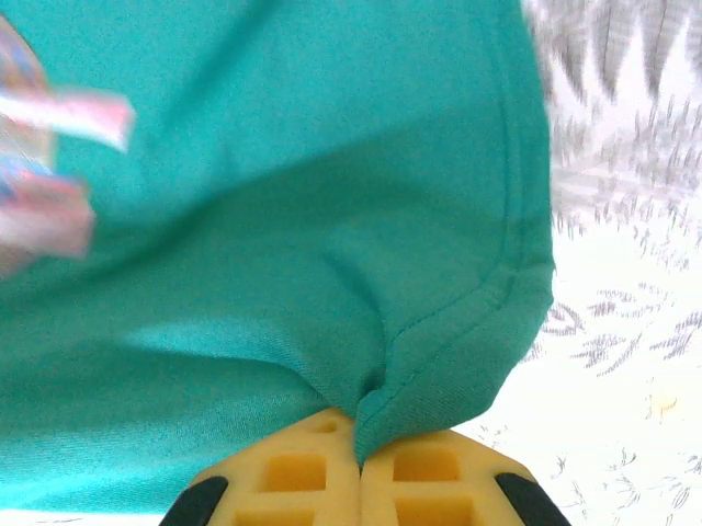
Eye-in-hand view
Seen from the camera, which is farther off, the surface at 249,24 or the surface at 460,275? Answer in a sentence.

Of the surface at 249,24 and the surface at 460,275, the one farther from the camera is the surface at 249,24.

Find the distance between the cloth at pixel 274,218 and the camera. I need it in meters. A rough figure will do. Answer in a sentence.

From where the picture was taken, the cloth at pixel 274,218 is about 0.20 m away.

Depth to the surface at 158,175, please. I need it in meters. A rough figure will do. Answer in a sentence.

From the lens, the surface at 158,175 is about 0.21 m away.

